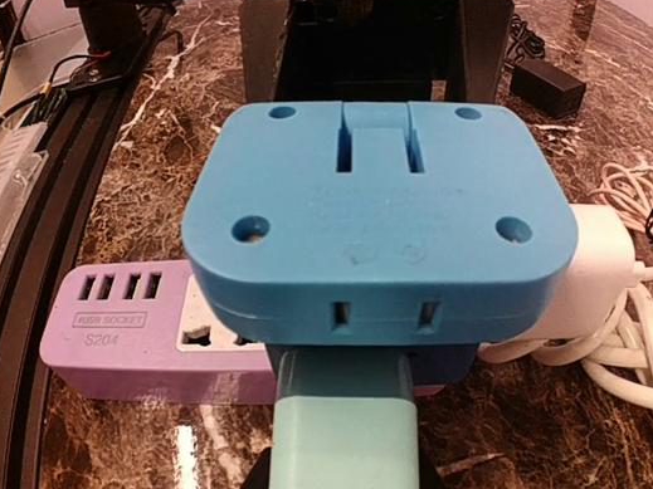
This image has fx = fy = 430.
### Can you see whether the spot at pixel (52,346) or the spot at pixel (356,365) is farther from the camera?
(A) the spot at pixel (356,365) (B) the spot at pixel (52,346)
B

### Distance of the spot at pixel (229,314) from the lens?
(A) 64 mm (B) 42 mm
A

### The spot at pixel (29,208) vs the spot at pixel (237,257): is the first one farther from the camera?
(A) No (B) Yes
B

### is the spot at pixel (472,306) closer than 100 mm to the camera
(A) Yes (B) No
A

